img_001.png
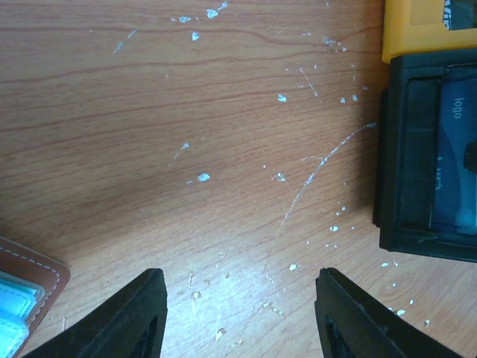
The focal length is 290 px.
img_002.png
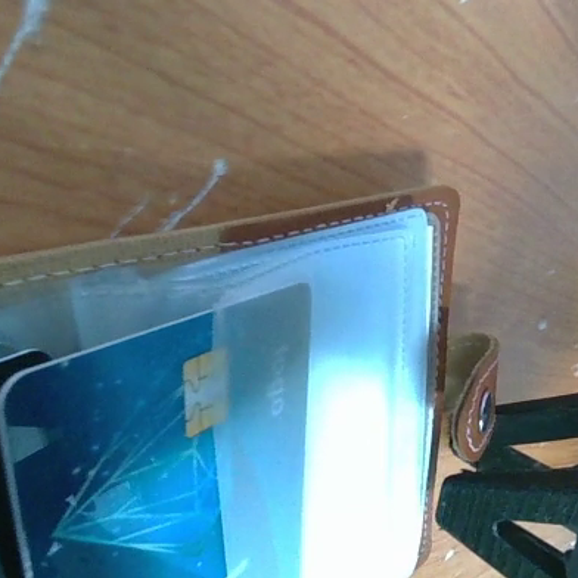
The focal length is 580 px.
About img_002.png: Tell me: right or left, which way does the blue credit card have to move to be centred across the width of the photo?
Right

